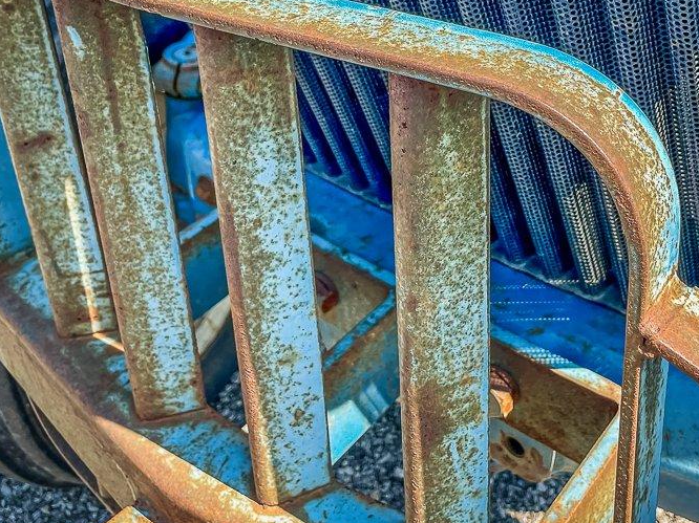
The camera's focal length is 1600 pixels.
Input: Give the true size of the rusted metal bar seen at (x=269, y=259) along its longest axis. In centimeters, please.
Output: Approximately 26.8 centimeters.
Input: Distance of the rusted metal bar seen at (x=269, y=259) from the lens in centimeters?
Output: Approximately 92.2 centimeters.
